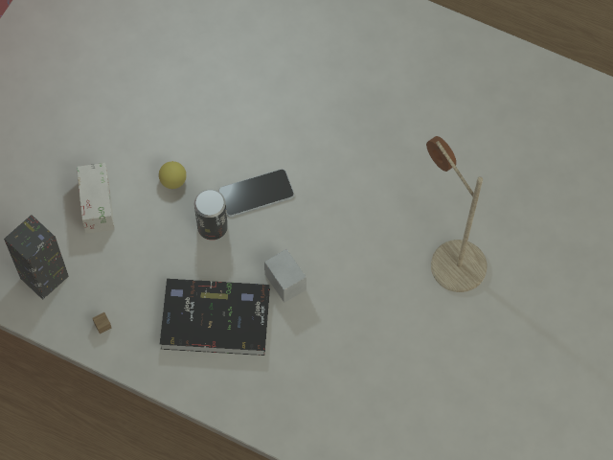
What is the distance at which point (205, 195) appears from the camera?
10.493 feet

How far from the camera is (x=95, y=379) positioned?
402.5cm

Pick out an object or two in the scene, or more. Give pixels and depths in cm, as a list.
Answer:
- ball [172, 174]: 329.0 cm
- box [95, 197]: 325.2 cm

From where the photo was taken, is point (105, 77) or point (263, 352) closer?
point (263, 352)

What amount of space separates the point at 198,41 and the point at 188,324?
70.9 centimetres

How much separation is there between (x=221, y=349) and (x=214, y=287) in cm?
13.5

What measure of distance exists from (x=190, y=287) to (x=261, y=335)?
0.608 feet

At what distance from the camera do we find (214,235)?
3262 millimetres

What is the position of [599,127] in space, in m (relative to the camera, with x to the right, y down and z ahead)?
(0.656, -0.229, 3.412)

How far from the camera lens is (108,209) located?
3240 mm

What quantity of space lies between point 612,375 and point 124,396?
55.22 inches

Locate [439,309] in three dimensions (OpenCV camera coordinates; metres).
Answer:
(0.281, 0.168, 3.225)

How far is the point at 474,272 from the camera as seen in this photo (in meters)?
3.246

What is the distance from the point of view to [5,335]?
4074mm

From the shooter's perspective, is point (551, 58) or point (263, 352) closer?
point (263, 352)

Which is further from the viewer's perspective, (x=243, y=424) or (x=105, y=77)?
(x=105, y=77)

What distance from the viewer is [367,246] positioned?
10.776 feet

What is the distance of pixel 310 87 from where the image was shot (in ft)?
11.321
